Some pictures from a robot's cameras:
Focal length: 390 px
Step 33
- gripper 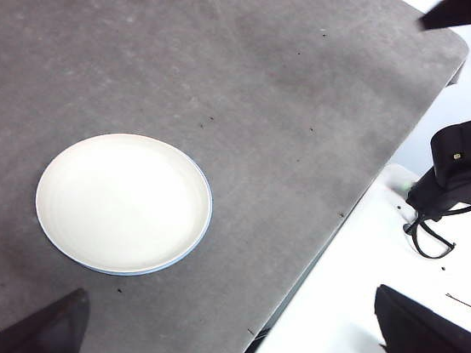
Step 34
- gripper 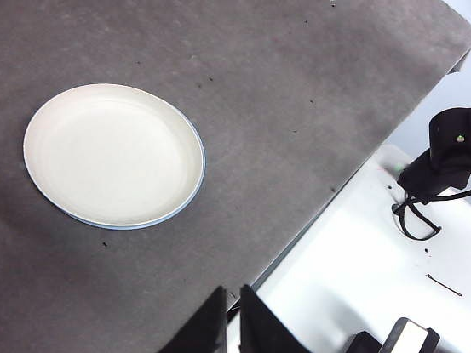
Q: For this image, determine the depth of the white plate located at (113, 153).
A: 48.9cm.
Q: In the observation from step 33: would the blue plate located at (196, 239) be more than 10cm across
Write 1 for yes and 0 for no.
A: 1
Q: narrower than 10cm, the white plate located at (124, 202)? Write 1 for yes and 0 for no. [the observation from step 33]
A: 0
